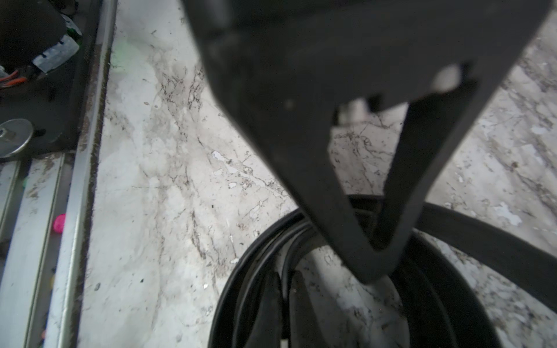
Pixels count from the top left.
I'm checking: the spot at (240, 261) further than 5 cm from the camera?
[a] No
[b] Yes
b
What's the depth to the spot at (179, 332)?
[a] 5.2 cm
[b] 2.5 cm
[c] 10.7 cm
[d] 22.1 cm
c
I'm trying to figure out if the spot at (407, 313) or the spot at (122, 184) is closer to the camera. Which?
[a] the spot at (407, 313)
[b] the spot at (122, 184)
a
